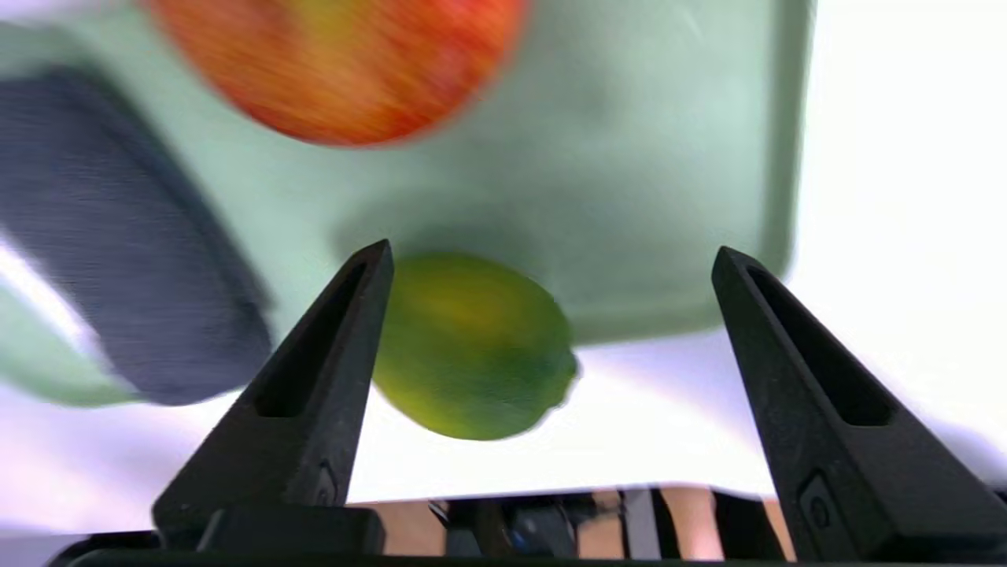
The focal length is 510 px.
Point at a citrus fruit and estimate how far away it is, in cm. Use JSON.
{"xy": [473, 342], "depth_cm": 16.0}
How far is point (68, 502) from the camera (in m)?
0.393
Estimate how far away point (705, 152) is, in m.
0.170
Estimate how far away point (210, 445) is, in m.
0.067
